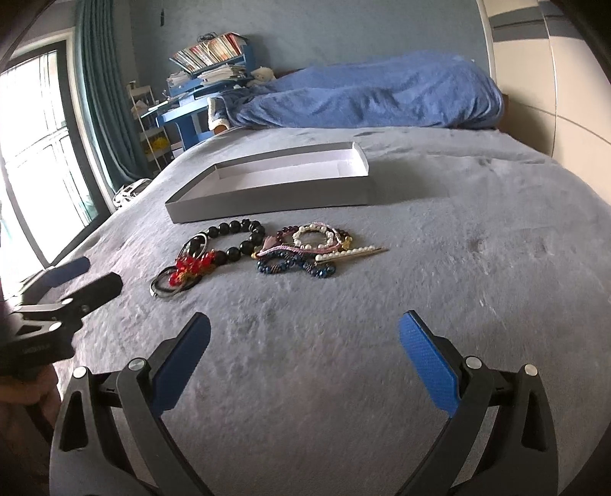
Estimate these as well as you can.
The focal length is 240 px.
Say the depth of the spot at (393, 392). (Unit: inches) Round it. 4 in
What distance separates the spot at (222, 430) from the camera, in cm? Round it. 10 cm
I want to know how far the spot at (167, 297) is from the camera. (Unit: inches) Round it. 8 in
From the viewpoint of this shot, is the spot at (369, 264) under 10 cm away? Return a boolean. False
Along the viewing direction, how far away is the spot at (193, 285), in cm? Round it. 20 cm
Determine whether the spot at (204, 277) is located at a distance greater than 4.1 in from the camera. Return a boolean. True
